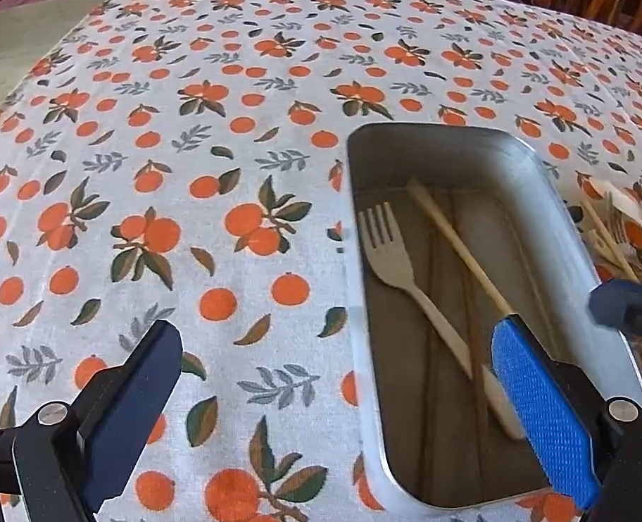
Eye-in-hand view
Input: Which is nearer to us in this shot, the light chopstick @ (453, 239) or the surface at (139, 75)?
Output: the light chopstick @ (453, 239)
Input: Which is nearer to us in this shot, the surface at (418, 397) or the metal tray @ (527, 210)?
Output: the surface at (418, 397)
Input: Which is nearer to us in this shot, the surface at (487, 380) or the pale fork @ (396, 261)?
Output: the surface at (487, 380)
Input: Which is nearer to us in this shot, the surface at (426, 47) or the surface at (310, 318)?
Output: the surface at (310, 318)
Input: Estimate the distance that separates the light chopstick @ (453, 239) and the pale fork @ (396, 261).
Output: roughly 44 mm
Input: Figure out whether the surface at (183, 144) or the surface at (157, 297) is nearer the camera.
Output: the surface at (157, 297)
